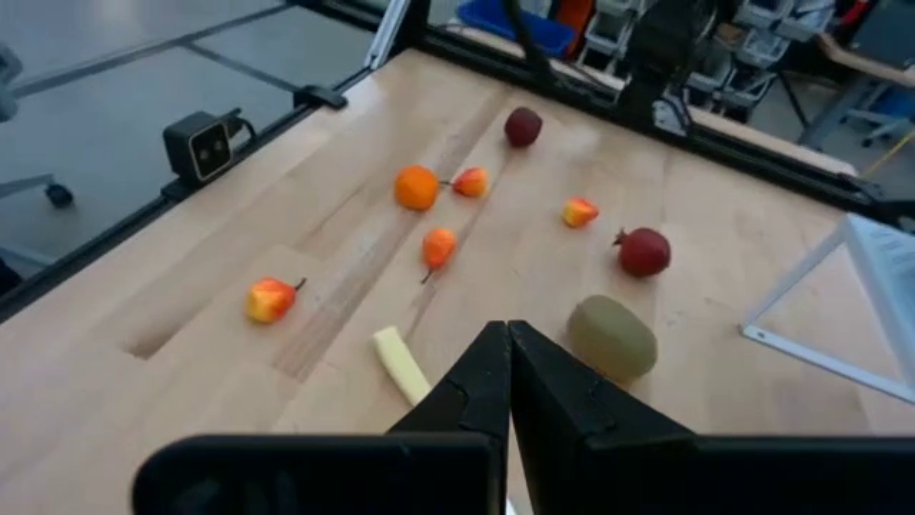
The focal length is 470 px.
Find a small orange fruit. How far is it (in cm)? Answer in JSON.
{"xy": [418, 180], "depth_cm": 44.5}
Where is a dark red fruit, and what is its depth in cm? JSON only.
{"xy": [522, 123], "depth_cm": 55.7}
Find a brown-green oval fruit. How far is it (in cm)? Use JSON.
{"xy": [615, 342], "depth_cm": 34.2}
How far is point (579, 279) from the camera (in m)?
0.44
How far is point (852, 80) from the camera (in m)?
2.04
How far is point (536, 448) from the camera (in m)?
0.08
